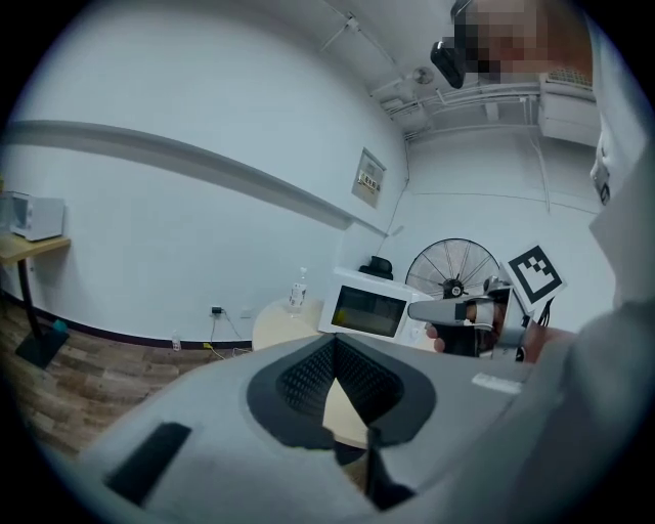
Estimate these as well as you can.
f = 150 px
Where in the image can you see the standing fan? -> 461,269
